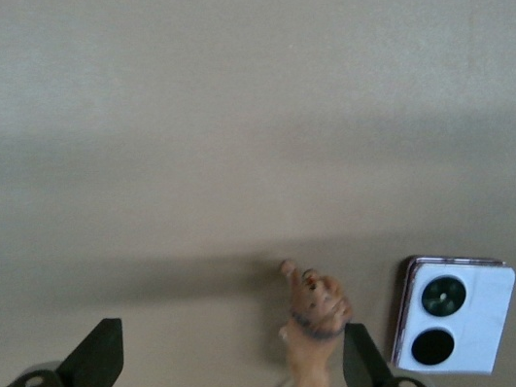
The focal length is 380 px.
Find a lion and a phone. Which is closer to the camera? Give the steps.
Lion: at (312, 332), depth ≈ 20.9 cm
Phone: at (454, 314), depth ≈ 25.7 cm
Depths: 20.9 < 25.7
Closer: lion
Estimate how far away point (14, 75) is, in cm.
22.4
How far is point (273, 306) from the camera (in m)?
0.268
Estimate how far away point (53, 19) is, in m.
0.218
